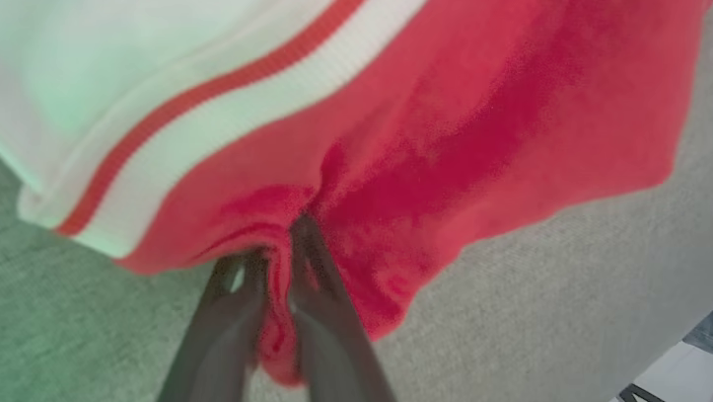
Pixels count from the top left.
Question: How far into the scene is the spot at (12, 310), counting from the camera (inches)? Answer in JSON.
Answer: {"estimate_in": 3.1}

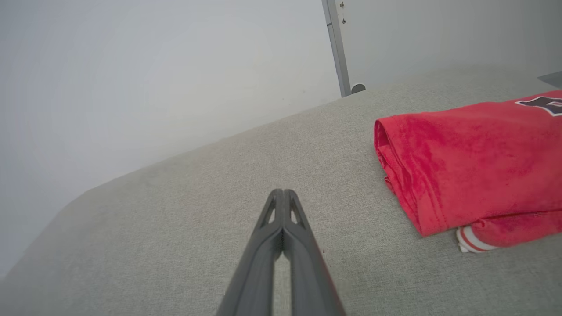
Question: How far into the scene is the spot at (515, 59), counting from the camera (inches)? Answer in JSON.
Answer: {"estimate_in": 24.6}

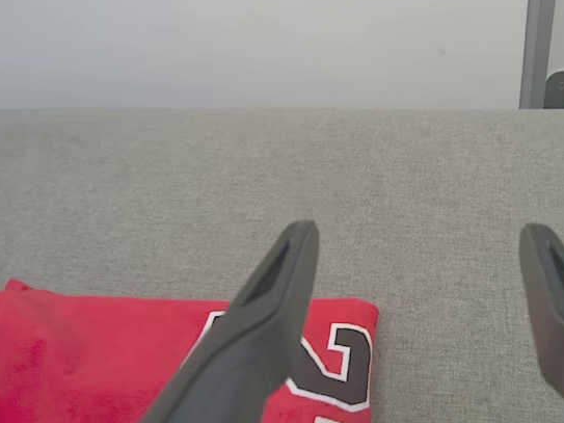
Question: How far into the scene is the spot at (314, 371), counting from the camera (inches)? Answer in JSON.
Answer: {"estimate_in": 9.0}

